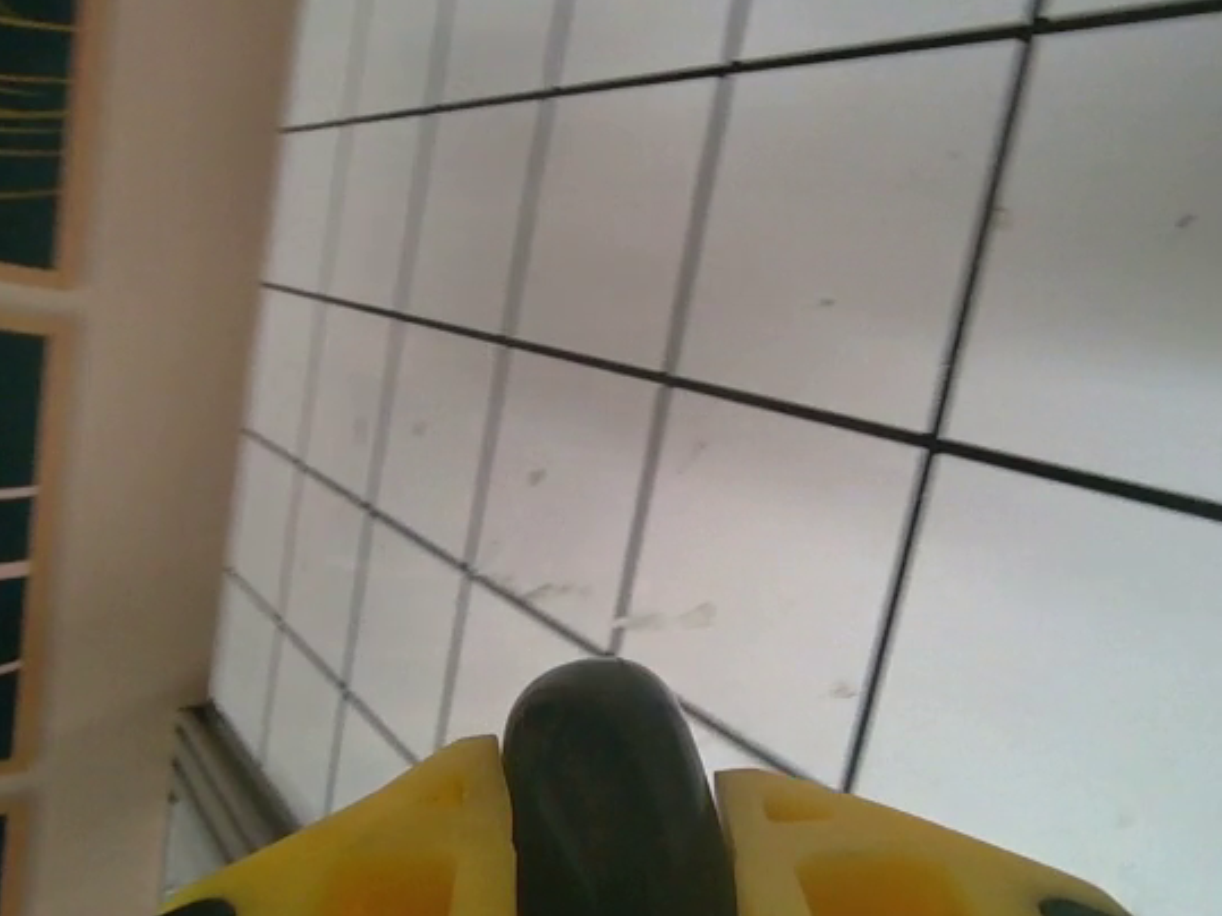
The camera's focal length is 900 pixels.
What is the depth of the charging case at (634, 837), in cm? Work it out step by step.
Actual size ≈ 1.8 cm
Edge pixels: (516, 848), (722, 830)
Size in pixels = sqrt((722 - 516)^2 + (848 - 830)^2) = 207 px
Distance from the camera = focal length * actual size / size in pixels = 900 * 1.8 / 207 = 7.8 cm
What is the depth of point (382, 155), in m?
0.470
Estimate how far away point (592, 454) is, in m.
0.327
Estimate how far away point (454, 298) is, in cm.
40.7
